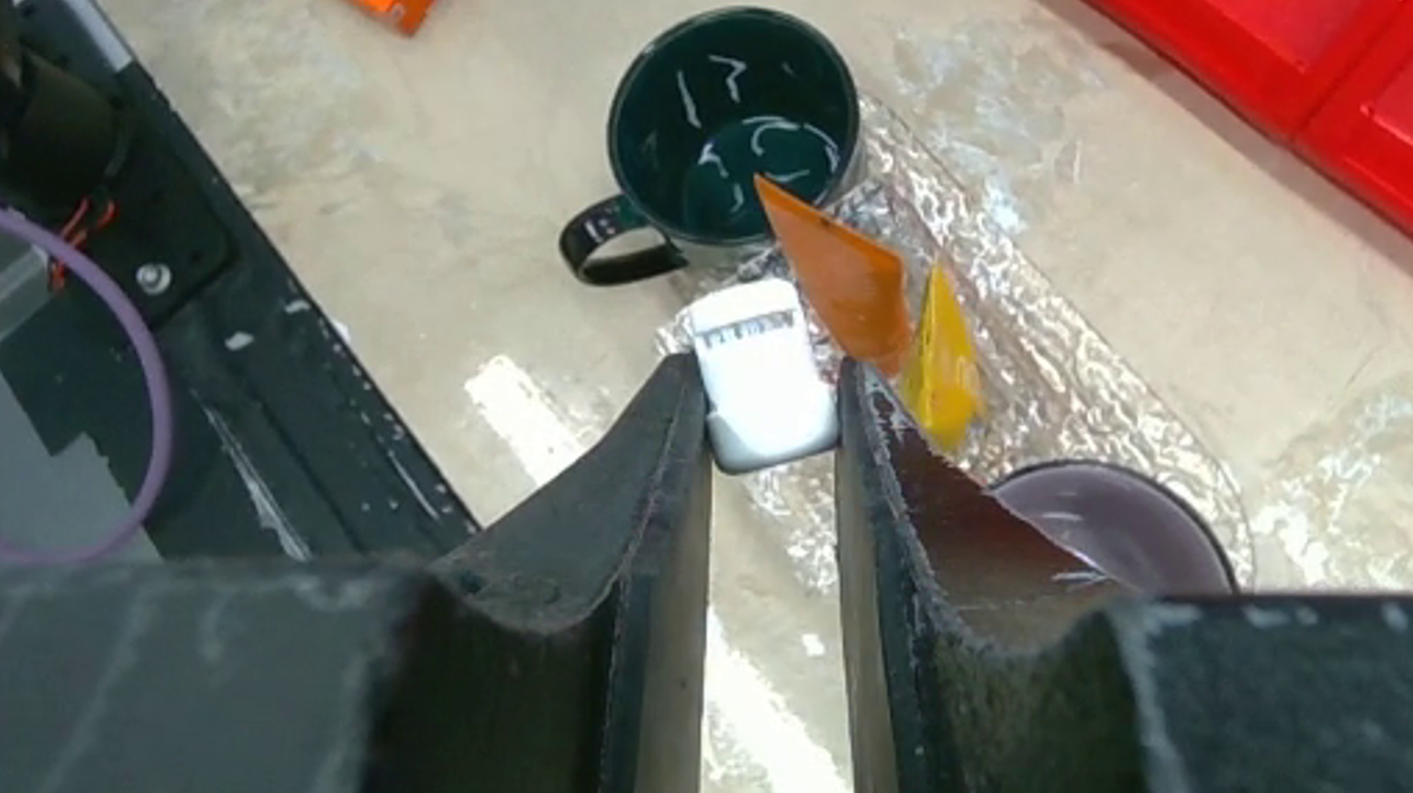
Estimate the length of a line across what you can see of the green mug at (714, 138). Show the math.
True span ≈ 11.7 cm
Endpoints: (561, 239), (838, 58)
Span in the image = √((838 − 561)² + (239 − 58)²) = 331 px
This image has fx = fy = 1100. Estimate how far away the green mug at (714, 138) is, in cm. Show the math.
Distance from the camera = focal length × true span / span in the image = 1100 × 11.7 / 331 = 38.9 cm
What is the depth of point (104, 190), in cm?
49.8
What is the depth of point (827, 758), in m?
0.39
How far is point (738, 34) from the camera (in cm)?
39.6
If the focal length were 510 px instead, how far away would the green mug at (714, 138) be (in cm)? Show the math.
Distance from the camera = focal length × true span / span in the image = 510 × 11.7 / 331 = 18.0 cm
